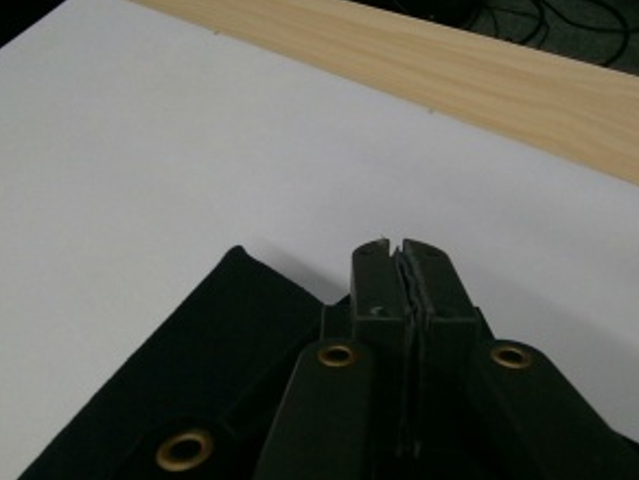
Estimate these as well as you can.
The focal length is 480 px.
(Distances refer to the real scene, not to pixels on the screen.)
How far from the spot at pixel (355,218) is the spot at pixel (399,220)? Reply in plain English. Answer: Around 0.9 inches.
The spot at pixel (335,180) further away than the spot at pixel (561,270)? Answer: Yes.
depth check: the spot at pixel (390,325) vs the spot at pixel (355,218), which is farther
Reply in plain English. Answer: The spot at pixel (355,218) is further away.
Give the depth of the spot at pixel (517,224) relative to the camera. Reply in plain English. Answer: I'd say 8.6 inches.
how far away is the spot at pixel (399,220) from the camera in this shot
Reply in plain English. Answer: Its depth is about 9.4 inches.
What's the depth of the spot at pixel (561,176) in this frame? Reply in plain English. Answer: Close to 9.0 inches.
